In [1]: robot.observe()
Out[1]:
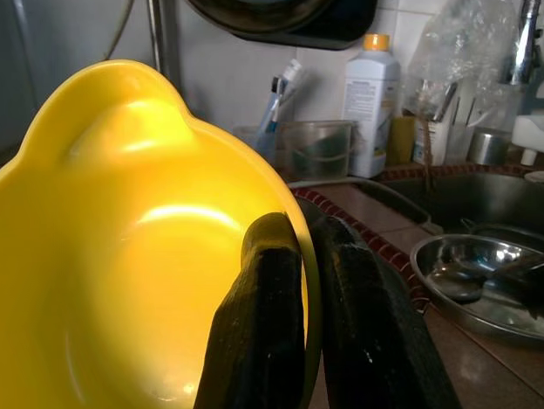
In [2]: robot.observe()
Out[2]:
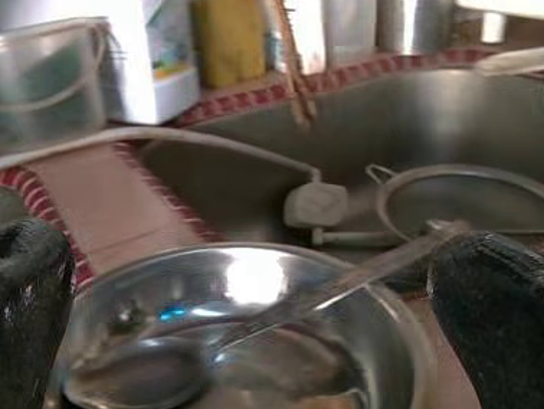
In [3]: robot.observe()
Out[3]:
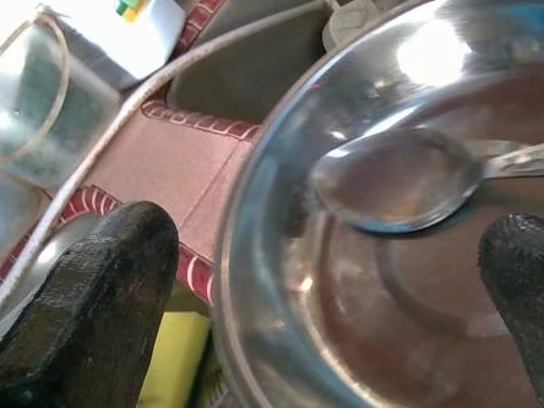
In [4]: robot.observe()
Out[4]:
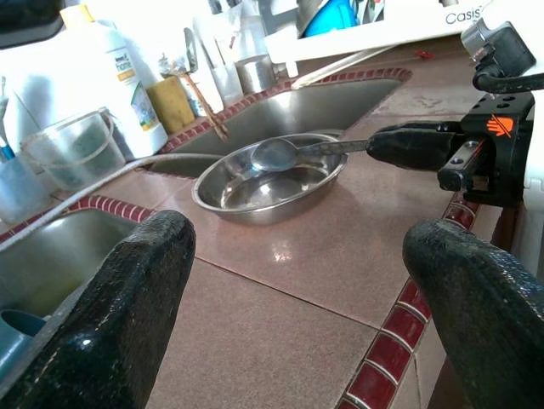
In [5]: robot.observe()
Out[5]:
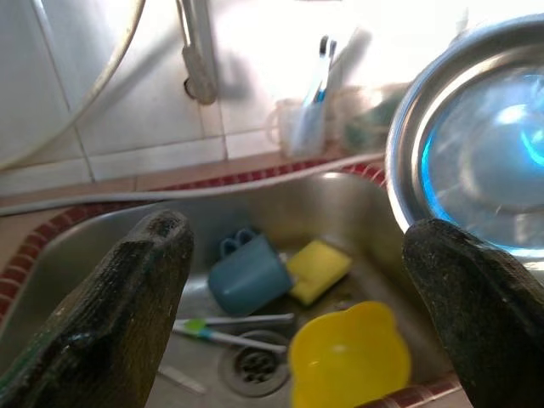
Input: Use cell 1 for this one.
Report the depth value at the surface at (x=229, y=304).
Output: Approx. 2.6 inches
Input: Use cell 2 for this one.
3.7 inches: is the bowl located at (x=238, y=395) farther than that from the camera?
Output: Yes
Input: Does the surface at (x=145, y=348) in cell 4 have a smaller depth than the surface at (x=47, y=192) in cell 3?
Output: Yes
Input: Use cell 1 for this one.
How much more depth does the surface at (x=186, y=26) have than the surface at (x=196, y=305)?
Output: Approx. 14.7 inches
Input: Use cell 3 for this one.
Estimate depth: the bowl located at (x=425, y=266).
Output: Approx. 6.2 inches
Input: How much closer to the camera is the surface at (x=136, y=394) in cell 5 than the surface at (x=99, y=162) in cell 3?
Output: 12.7 inches
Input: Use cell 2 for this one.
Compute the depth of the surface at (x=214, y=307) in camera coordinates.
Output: Approx. 10.0 inches
